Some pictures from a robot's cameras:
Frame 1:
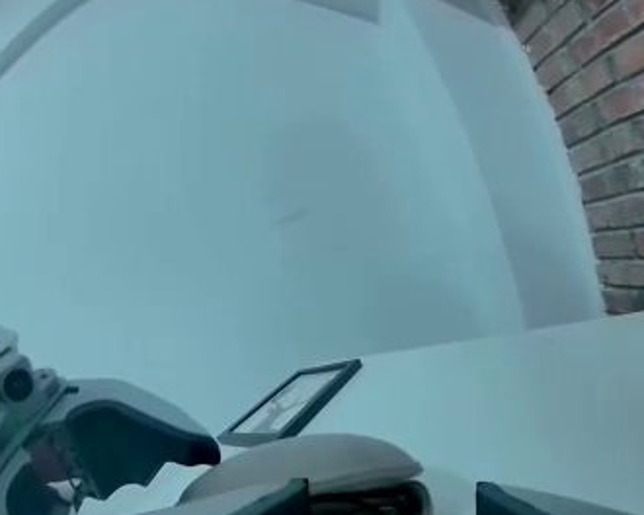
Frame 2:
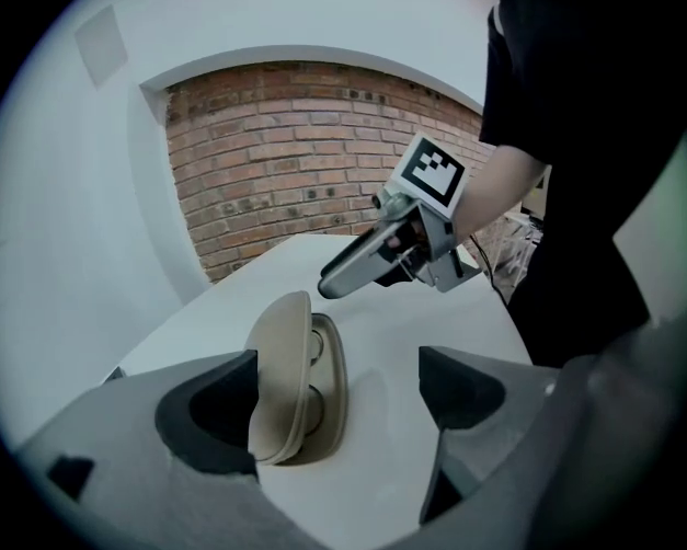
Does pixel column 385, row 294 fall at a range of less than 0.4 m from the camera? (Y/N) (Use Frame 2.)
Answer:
Y
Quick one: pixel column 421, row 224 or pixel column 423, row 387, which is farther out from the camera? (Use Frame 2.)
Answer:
I think pixel column 421, row 224.
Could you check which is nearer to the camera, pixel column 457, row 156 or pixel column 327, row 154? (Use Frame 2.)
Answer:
It looks like pixel column 457, row 156 is nearer.
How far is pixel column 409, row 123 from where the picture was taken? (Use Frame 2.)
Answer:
0.581 m or so.
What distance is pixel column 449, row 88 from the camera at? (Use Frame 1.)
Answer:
Roughly 0.521 m.
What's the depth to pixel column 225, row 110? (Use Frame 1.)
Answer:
The camera is 0.702 m from pixel column 225, row 110.
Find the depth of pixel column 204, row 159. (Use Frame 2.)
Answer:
It's 0.399 m away.
